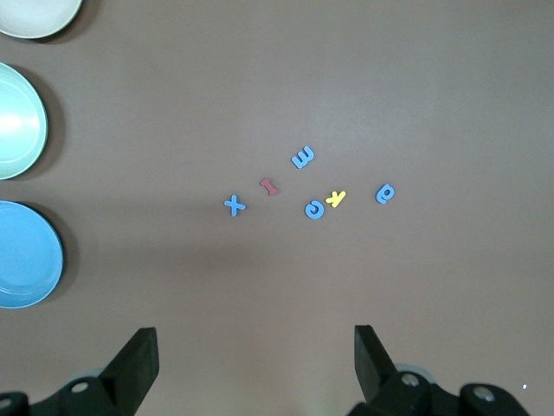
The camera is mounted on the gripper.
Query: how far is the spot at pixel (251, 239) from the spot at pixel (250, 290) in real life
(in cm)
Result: ~10.1 centimeters
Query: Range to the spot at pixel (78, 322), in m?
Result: Maybe 0.649 meters.
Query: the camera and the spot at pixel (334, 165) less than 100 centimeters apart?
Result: yes
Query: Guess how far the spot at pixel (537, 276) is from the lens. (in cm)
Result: The camera is 63.4 centimeters from the spot at pixel (537, 276).
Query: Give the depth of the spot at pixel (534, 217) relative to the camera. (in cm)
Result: Looks like 61.5 centimeters.
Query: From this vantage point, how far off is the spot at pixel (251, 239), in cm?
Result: Depth: 62.4 centimeters.
